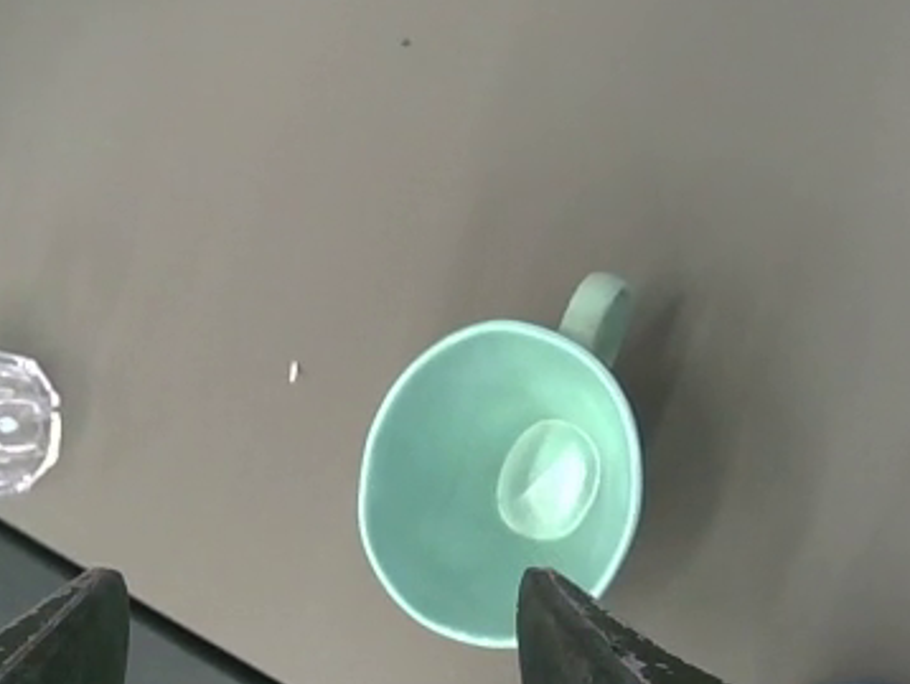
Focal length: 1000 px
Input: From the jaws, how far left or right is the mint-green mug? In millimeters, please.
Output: 58 to the right
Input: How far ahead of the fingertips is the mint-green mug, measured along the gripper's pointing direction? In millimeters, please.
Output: 140
